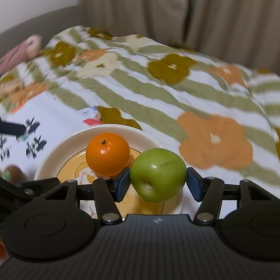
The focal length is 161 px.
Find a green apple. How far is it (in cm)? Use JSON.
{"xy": [158, 175], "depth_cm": 11.9}
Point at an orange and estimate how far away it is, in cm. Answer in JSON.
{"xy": [108, 157], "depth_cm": 19.2}
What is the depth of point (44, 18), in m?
0.817
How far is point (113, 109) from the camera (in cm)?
62.0
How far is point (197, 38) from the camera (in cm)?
96.4
